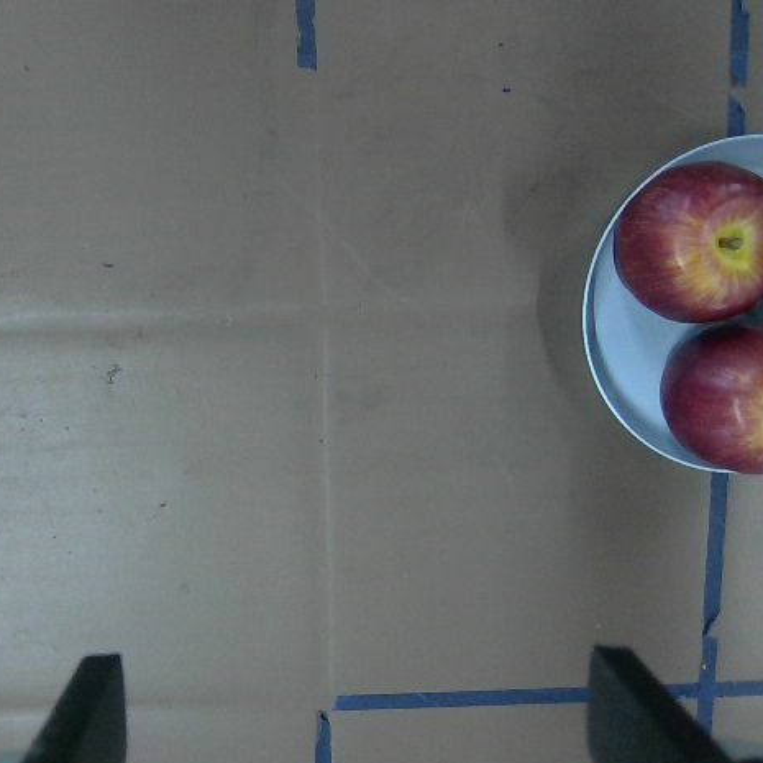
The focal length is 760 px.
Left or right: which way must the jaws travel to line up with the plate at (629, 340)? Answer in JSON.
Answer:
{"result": "right"}
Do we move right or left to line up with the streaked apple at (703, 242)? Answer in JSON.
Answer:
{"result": "right"}
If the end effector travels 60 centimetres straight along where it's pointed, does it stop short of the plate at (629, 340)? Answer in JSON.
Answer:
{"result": false}
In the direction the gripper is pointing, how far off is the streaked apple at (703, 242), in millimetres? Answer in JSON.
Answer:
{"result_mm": 206}
